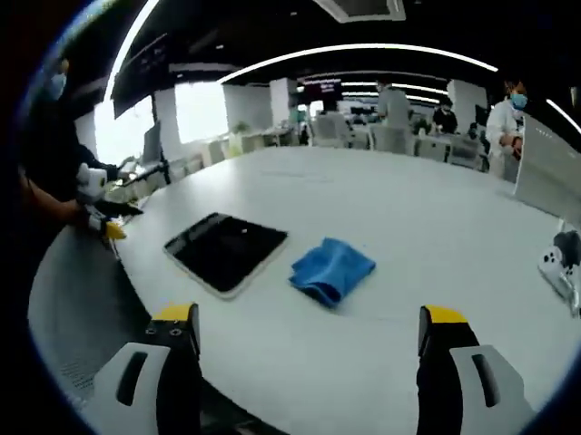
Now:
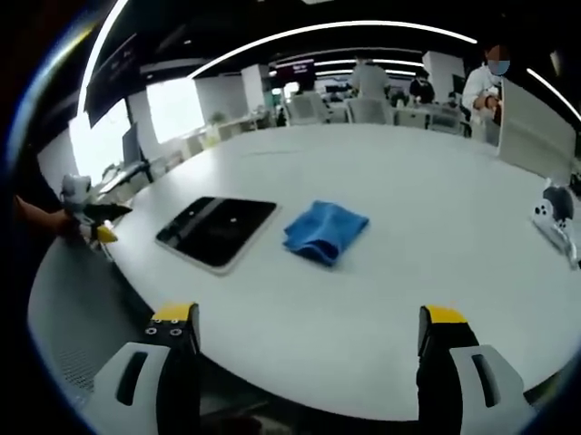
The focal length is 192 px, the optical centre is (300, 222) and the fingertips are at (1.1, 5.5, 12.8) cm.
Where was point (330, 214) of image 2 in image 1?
[339, 254]
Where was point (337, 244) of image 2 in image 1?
[340, 288]
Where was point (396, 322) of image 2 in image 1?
[391, 362]
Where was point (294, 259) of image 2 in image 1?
[298, 296]
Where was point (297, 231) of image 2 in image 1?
[304, 268]
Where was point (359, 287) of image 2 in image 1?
[359, 331]
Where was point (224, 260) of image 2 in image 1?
[230, 286]
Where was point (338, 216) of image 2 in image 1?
[346, 257]
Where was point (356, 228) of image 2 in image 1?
[362, 273]
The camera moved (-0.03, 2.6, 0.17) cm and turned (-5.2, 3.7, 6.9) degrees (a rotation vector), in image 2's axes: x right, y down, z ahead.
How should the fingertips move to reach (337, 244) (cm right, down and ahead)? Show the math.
Same point in image 1: (340, 288)
Lens distortion: too large to triangulate
Estimated depth ≈ 20.3 cm
Right of the camera = (x - centre x) * depth / focal length = (337 - 300) * 20.3 / 192 = 3.9 cm
Down from the camera = (y - centre y) * depth / focal length = (244 - 222) * 20.3 / 192 = 2.3 cm
From the fingertips = (right, down, depth) - fingertips = (3.9, 2.3, 20.3) - (1.1, 5.5, 12.8) = (2.8, -3.2, 7.5) cm
Between the fingers? no
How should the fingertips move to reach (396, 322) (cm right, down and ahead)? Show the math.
Same point in image 1: (391, 362)
Lens distortion: too large to triangulate
Estimated depth ≈ 14.5 cm
Right of the camera ≈ 8.9 cm
Down from the camera ≈ 9.4 cm
From the fingertips = (right, down, depth) - fingertips = (8.9, 9.4, 14.5) - (1.1, 5.5, 12.8) = (7.8, 3.9, 1.7) cm
Between the fingers? no
